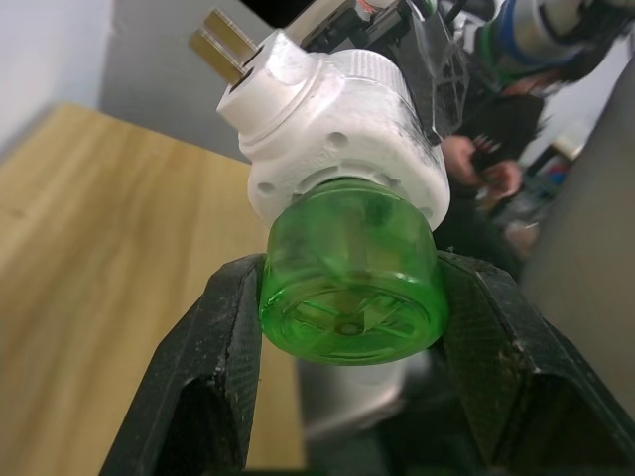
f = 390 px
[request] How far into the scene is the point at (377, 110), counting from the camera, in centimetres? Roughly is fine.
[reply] Approximately 10 centimetres.
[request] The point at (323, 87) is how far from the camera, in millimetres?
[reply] Approximately 95 millimetres.
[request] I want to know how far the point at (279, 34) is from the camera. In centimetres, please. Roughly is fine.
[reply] Approximately 10 centimetres.
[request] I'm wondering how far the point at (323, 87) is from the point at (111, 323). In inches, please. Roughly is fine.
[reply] Approximately 10 inches.
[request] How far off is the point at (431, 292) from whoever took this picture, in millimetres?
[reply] Approximately 79 millimetres.
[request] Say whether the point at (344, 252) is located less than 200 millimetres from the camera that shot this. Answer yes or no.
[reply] Yes.
